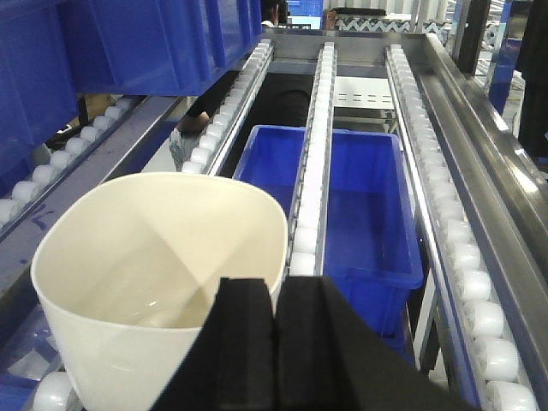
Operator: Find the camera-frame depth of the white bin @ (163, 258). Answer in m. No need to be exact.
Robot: 0.32 meters
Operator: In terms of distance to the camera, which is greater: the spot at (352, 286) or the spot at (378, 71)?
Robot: The spot at (378, 71)
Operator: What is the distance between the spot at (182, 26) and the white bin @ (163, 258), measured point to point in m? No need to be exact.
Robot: 0.35 meters
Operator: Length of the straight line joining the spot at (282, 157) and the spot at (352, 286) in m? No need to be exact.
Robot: 0.47 meters
